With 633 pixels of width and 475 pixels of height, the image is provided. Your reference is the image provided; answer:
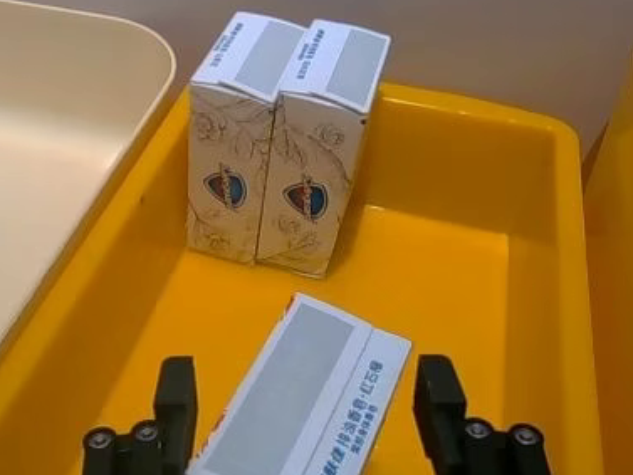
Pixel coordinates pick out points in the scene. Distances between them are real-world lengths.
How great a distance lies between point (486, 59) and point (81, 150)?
22.3cm

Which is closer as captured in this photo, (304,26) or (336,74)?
(336,74)

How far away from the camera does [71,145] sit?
37.2cm

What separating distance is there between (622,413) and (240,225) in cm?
17.1

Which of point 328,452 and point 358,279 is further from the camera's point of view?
point 358,279

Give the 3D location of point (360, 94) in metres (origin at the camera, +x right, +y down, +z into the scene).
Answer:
(0.016, -0.054, 0.254)

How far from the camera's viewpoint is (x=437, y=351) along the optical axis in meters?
0.299

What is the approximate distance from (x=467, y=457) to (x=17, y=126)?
13.04 inches

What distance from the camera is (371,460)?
261 millimetres

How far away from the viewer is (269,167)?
0.905 ft

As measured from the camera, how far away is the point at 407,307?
0.315 meters

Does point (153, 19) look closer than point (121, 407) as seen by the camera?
No

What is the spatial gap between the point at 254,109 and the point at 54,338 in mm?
113

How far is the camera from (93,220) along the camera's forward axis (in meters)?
0.237

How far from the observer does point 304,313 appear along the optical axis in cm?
17.9

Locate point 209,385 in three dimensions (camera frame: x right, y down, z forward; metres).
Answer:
(-0.046, 0.062, 0.276)

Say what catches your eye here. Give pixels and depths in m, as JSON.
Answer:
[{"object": "small yellow bin", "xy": [482, 247], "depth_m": 0.346}, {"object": "loose carton", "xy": [291, 423], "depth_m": 0.154}]

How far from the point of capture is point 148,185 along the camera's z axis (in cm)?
25.9
